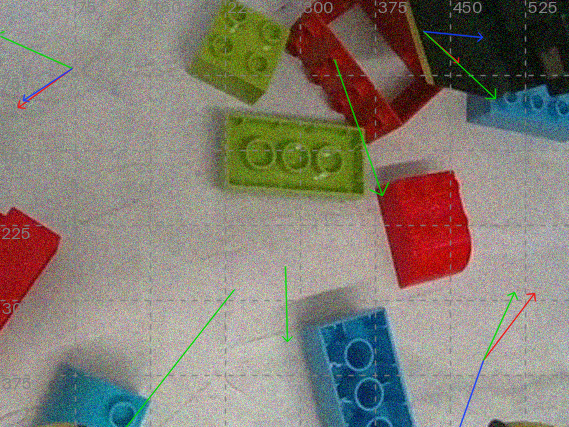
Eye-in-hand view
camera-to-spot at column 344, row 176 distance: 28.3 centimetres.
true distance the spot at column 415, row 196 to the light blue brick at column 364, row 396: 8.8 centimetres.
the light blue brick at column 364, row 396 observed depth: 26.5 centimetres.
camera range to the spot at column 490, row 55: 22.6 centimetres.
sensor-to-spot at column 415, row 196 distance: 28.5 centimetres.
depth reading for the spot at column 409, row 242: 28.4 centimetres.
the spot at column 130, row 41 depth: 27.1 centimetres.
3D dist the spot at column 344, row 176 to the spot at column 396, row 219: 3.1 centimetres.
